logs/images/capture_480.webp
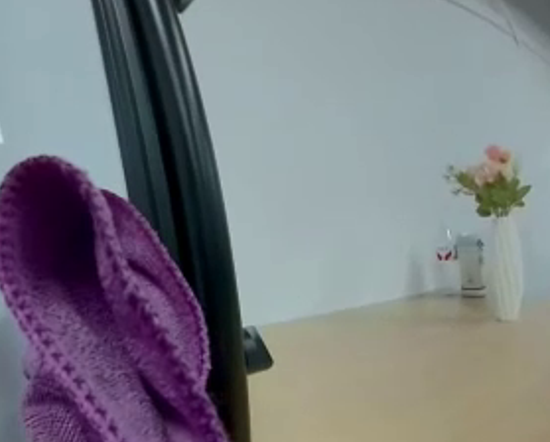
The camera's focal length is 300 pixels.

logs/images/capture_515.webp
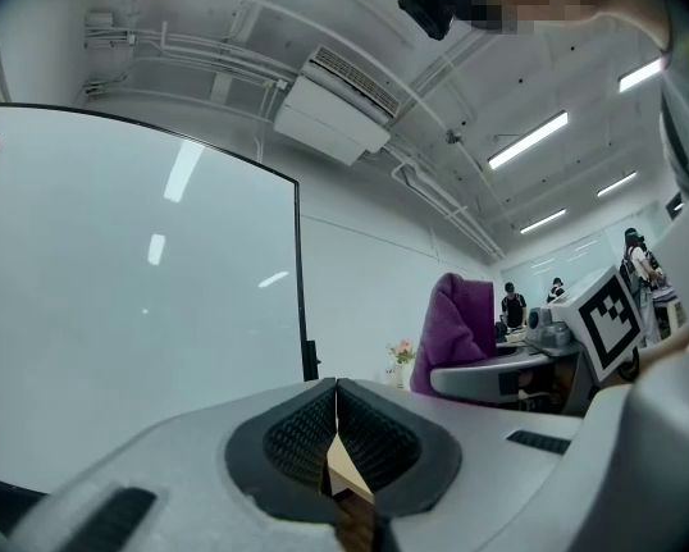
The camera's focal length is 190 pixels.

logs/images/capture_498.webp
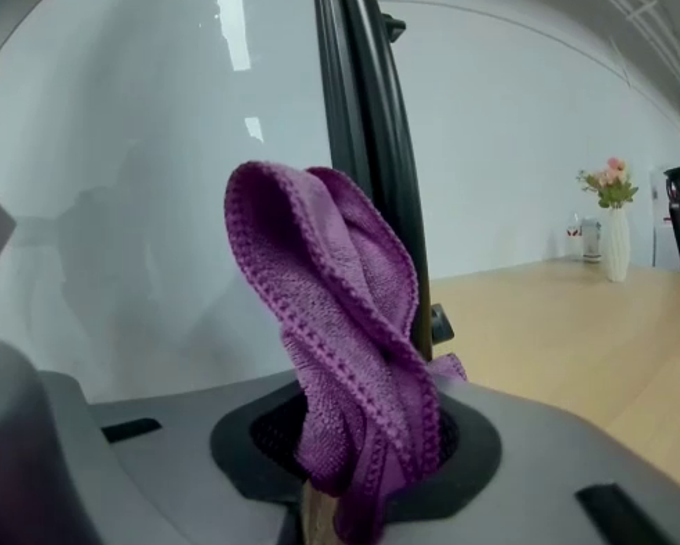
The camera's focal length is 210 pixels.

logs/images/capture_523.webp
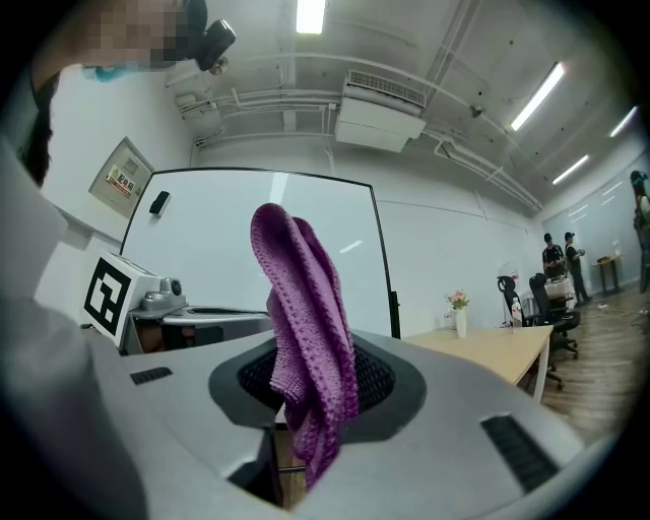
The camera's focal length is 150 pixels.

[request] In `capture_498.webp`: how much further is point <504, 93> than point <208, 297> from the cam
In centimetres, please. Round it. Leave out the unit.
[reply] 12
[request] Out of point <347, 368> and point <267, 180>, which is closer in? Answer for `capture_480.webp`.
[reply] point <347, 368>
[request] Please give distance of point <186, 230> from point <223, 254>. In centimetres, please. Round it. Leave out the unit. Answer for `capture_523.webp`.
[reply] 20
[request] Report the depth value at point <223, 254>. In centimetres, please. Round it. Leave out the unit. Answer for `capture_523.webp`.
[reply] 50
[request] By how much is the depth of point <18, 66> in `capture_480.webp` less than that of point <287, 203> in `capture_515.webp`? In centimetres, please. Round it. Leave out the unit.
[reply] 50
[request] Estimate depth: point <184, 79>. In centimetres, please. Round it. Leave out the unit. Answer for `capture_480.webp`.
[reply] 14
